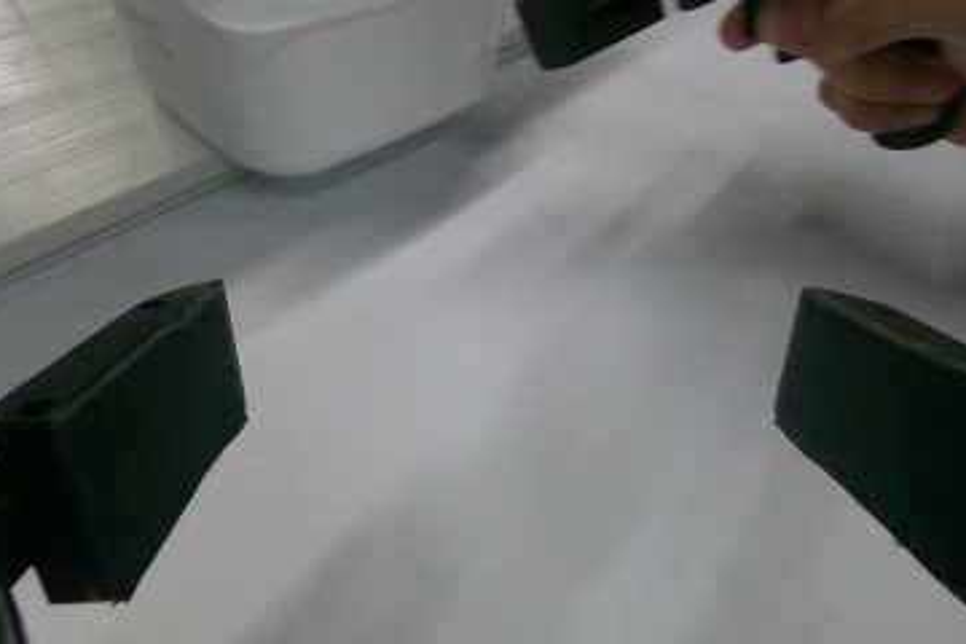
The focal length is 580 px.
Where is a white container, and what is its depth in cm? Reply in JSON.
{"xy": [301, 79], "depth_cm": 17.3}
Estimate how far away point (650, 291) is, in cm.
20.8
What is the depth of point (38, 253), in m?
0.174
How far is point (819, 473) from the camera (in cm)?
16.7
